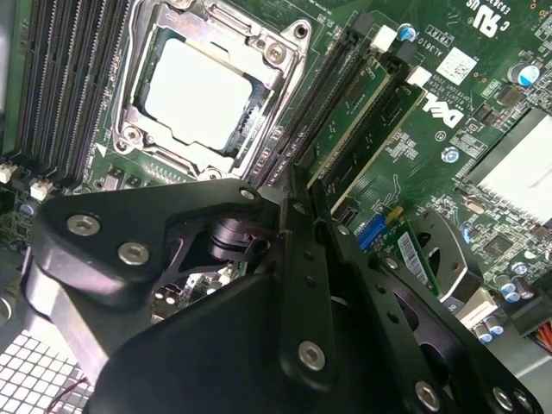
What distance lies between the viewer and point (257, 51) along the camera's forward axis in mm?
149

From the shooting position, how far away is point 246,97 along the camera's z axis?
159 millimetres

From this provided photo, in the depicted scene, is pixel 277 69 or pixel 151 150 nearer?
pixel 277 69

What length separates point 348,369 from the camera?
0.07 m

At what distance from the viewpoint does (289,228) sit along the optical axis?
0.363 ft

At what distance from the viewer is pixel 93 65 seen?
0.16m

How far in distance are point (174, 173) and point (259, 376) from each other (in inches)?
5.72

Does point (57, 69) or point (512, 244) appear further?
point (512, 244)

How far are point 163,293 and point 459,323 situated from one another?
0.18 metres

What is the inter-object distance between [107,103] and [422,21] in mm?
152

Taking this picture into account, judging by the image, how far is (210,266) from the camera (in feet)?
0.35

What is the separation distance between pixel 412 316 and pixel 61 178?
0.629ft

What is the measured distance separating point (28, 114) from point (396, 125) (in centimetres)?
18.4

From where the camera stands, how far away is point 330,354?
6.7 centimetres

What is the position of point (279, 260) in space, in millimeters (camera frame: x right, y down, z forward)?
(1, 15, 93)

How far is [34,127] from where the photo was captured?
18.2 centimetres

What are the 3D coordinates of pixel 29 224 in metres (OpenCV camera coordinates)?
(-0.160, 0.013, 0.220)

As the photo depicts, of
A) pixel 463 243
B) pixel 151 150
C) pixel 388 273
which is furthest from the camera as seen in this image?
pixel 151 150

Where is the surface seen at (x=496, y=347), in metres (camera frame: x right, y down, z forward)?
(0.146, 0.094, 0.223)

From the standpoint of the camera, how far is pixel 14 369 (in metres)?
0.18

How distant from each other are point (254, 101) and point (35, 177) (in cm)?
12.9

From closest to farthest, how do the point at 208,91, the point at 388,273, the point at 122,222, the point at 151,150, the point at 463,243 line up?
1. the point at 122,222
2. the point at 388,273
3. the point at 463,243
4. the point at 208,91
5. the point at 151,150
